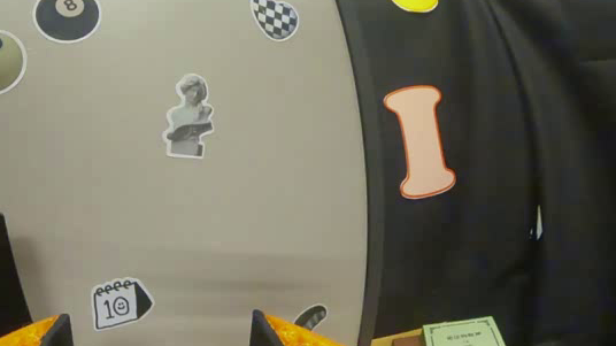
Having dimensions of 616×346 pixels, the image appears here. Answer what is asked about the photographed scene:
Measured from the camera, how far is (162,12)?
118 mm

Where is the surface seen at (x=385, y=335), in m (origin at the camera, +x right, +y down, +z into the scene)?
(0.129, 0.246, 0.466)

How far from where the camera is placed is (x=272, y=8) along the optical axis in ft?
0.459

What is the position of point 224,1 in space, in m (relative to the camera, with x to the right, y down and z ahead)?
(-0.028, -0.077, 0.130)

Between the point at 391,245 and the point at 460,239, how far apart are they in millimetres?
105

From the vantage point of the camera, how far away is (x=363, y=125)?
16.1 cm

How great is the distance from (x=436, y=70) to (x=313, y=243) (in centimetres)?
38.1

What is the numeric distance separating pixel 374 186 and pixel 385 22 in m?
0.352

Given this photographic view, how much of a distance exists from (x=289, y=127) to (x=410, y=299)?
41.3cm

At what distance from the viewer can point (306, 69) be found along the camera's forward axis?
0.149m

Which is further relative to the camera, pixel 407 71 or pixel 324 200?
pixel 407 71

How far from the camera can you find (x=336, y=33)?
6.04 inches

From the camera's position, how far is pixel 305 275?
161mm

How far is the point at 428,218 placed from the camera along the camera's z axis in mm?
458

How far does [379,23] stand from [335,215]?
0.365 m

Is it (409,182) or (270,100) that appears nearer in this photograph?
(270,100)

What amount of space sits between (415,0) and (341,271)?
43.3cm

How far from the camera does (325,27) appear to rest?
151 mm

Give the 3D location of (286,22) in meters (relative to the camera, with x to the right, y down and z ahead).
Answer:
(-0.004, -0.070, 0.143)

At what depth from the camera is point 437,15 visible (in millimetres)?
444

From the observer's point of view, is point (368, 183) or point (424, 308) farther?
point (424, 308)
